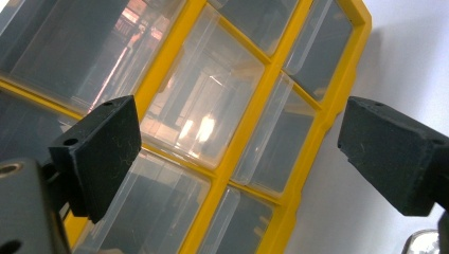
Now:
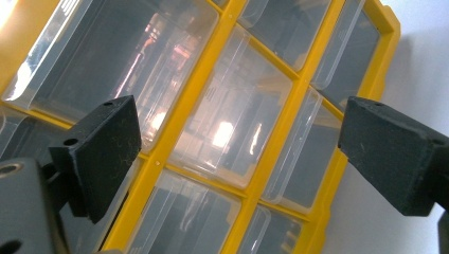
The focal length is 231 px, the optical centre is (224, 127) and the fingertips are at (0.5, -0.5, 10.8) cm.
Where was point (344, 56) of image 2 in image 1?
[316, 44]
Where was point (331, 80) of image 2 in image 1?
[303, 66]
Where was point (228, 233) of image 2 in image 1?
[196, 213]
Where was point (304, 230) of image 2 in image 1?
[275, 213]
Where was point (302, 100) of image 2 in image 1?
[273, 84]
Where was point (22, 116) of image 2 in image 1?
out of view
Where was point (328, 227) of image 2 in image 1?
[299, 210]
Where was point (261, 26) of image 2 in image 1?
[232, 8]
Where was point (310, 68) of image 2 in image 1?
[282, 53]
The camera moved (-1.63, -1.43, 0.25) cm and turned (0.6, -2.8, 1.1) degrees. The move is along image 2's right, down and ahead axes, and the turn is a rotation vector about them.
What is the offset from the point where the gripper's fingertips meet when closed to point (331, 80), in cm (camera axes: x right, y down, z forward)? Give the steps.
Same point in image 1: (303, 66)
Lens distortion: small
Without the rotation = (303, 66) rotated by (-0.6, 2.8, -1.1) degrees = (314, 66)
Disparity in x = 314 - 331 = -17 px
Pixels from centre = 314 - 224 = 90 px
Depth = (focal length * move right - pixels from centre * move ahead) / disparity = (231 * (-1.63) - 90 * 0.25) / (-17) = (-376.53 - 22.5) / (-17) = -399.03 / (-17) = 23.5 cm
Right of the camera = (x - centre x) * depth / focal length = (331 - 224) * 23.5 / 231 = 10.9 cm
Down from the camera = (y - centre y) * depth / focal length = (80 - 127) * 23.5 / 231 = -4.8 cm
From the fingertips = (right, down, depth) - fingertips = (10.9, -4.8, 23.5) - (0.5, -0.5, 10.8) = (10.4, -4.3, 12.7) cm
Would closing now pinch that exact spot? no
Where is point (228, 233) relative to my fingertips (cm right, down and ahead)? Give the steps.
Same point in image 1: (196, 213)
Lens distortion: small
Without the rotation = (196, 213) rotated by (-0.6, 2.8, -1.1) degrees = (209, 216)
Disparity in x = 209 - 228 = -19 px
Pixels from centre = 209 - 224 = -15 px
Depth = (focal length * move right - pixels from centre * move ahead) / disparity = (231 * (-1.63) - (-15) * 0.25) / (-19) = (-376.53 - (-3.75)) / (-19) = -372.78 / (-19) = 19.6 cm
Right of the camera = (x - centre x) * depth / focal length = (228 - 224) * 19.6 / 231 = 0.3 cm
Down from the camera = (y - centre y) * depth / focal length = (233 - 127) * 19.6 / 231 = 9.0 cm
From the fingertips = (right, down, depth) - fingertips = (0.3, 9.0, 19.6) - (0.5, -0.5, 10.8) = (-0.2, 9.5, 8.8) cm
Would closing now pinch that exact spot? no
